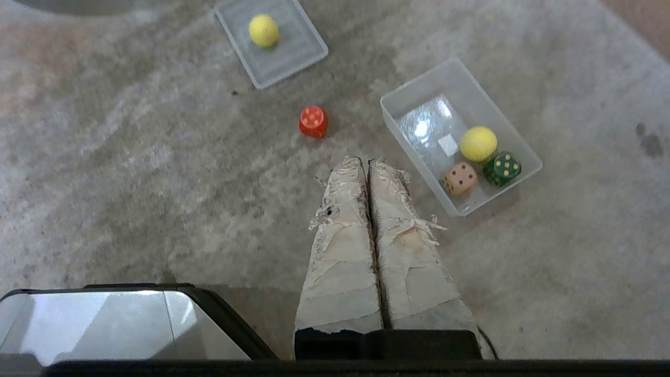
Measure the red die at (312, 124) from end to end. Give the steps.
Actual span ≈ 6.2 cm
Endpoints: (310, 137), (317, 106)
Apparent span = √((317 − 310)² + (137 − 106)²) = 32 px
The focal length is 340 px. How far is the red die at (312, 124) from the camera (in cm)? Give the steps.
Depth = focal length × actual span / apparent span = 340 × 6.2 / 32 = 65.9 cm
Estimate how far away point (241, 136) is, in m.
0.726
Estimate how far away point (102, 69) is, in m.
0.803
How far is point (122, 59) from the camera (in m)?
0.806
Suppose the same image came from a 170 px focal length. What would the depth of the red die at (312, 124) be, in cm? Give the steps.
Depth = focal length × actual span / apparent span = 170 × 6.2 / 32 = 32.9 cm
